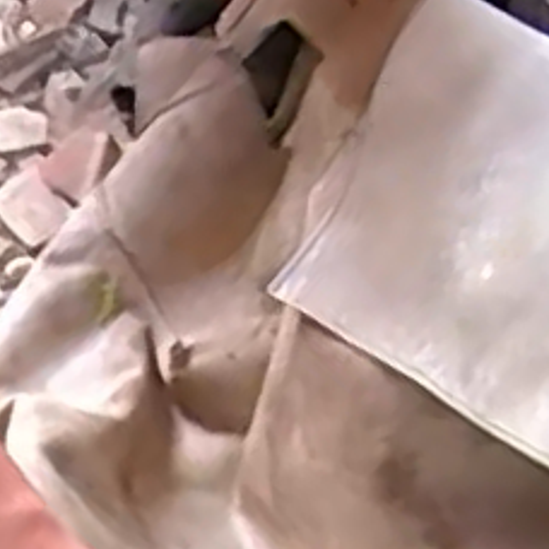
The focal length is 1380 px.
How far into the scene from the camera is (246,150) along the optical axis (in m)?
1.21

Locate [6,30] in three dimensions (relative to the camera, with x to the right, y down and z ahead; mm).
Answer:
(-270, -246, 1381)

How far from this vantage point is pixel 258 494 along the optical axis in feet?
3.38

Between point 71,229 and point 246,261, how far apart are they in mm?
158

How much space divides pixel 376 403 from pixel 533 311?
0.631ft

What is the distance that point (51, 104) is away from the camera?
1.35 meters

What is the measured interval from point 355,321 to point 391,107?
0.17 meters

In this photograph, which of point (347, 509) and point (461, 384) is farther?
point (347, 509)

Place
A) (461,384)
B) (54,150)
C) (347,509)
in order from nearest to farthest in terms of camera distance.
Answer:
(461,384), (347,509), (54,150)

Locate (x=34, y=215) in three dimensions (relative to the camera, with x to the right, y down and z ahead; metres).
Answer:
(-0.222, -0.055, 1.283)

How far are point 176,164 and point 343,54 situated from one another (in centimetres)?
17.9

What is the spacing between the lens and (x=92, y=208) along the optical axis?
121.5cm

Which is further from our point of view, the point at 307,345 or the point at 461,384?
the point at 307,345

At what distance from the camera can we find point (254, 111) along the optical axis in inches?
47.83

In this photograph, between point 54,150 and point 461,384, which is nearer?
point 461,384

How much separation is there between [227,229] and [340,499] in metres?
0.35

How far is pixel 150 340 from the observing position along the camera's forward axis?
117.2cm

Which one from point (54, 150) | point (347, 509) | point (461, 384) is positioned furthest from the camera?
point (54, 150)

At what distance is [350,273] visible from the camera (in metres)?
0.94

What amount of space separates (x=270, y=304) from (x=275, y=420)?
0.23 metres

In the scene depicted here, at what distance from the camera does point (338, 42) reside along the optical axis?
1.16m

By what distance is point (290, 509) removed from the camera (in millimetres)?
976

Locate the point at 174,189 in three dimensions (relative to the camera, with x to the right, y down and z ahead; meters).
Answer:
(-0.088, -0.075, 1.212)
